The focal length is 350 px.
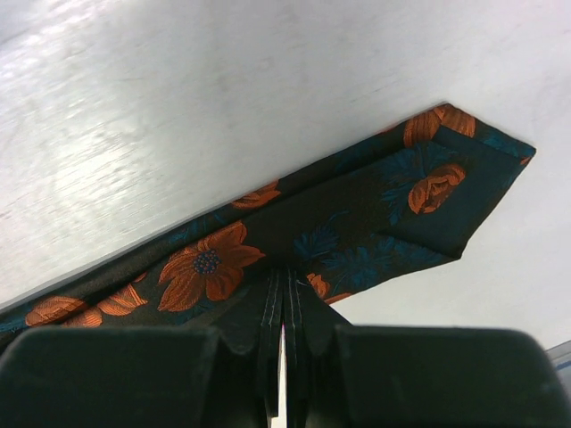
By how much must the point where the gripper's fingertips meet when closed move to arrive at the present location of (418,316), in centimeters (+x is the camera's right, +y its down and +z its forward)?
(8.3, 4.3, 5.9)

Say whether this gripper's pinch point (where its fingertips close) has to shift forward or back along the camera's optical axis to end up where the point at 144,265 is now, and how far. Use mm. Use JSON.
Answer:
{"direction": "back", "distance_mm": 22}

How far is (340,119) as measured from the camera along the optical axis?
0.386ft

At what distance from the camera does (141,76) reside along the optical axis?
0.311ft

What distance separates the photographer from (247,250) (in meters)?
0.131

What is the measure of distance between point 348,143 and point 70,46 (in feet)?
0.283

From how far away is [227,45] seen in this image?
0.096m

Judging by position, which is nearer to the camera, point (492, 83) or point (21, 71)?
point (21, 71)

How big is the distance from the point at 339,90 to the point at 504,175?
86 millimetres

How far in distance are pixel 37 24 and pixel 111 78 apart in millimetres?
18

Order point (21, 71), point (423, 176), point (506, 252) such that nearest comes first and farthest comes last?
point (21, 71) < point (423, 176) < point (506, 252)

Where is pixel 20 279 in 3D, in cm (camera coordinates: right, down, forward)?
(-9.4, 2.4, 12.4)

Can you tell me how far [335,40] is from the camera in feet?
0.334

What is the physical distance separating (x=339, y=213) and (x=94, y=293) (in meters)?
0.096

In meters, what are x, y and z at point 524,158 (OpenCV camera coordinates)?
(0.100, -0.023, 0.145)

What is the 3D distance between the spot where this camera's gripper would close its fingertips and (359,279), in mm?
39

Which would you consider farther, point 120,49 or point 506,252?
point 506,252

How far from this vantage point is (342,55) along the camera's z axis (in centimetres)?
10.5

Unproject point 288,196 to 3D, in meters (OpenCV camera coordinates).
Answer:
(0.002, -0.006, 0.125)

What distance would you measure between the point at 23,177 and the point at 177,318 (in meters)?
0.072

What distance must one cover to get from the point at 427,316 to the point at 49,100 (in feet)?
0.694

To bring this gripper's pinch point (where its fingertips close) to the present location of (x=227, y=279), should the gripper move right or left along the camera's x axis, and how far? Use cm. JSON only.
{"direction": "left", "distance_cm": 1.9}

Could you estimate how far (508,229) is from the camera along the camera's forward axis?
17.9 cm

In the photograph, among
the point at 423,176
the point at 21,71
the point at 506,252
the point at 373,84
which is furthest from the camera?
the point at 506,252

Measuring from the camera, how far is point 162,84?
0.320 feet

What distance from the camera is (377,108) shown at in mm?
118

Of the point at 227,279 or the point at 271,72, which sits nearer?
the point at 271,72
